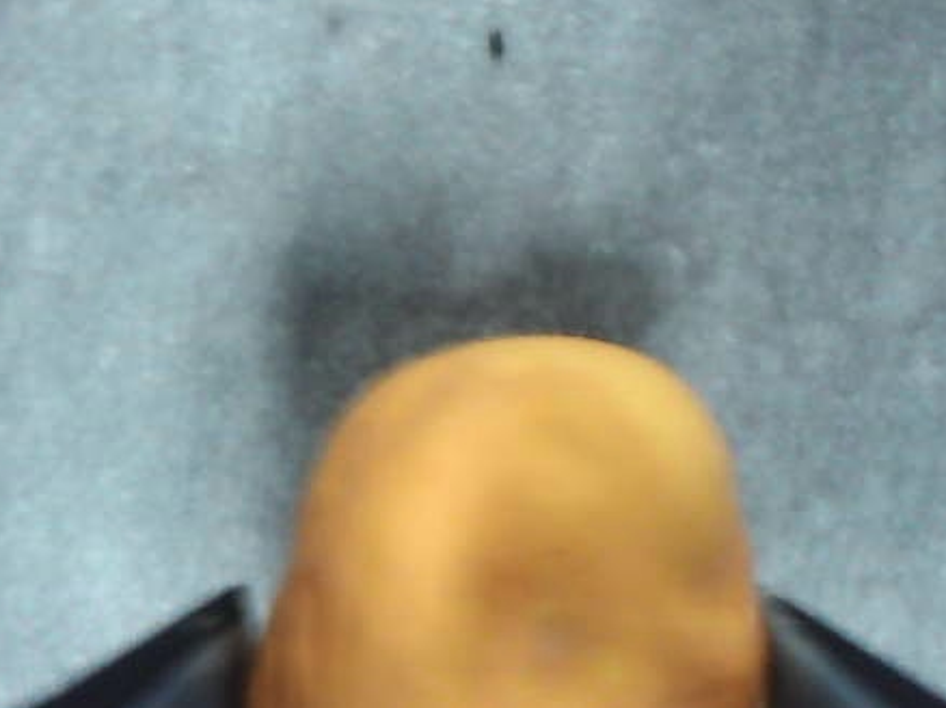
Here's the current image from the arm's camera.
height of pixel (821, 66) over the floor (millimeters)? 0 millimeters
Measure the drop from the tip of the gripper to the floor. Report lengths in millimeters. 23 millimeters
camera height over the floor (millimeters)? 152 millimeters
